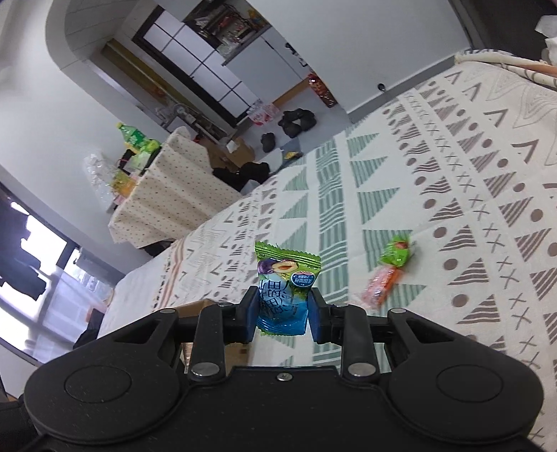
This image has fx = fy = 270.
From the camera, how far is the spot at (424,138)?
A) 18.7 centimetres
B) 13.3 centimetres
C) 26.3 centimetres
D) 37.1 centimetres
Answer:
D)
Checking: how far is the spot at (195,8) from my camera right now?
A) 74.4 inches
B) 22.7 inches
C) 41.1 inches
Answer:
A)
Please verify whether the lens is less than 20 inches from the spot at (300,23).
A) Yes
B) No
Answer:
B)
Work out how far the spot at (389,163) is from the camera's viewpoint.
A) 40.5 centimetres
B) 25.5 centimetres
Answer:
A)
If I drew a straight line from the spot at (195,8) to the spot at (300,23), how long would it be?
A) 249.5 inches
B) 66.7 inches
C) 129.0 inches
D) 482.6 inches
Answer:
B)
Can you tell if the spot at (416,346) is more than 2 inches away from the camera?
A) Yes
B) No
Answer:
A)
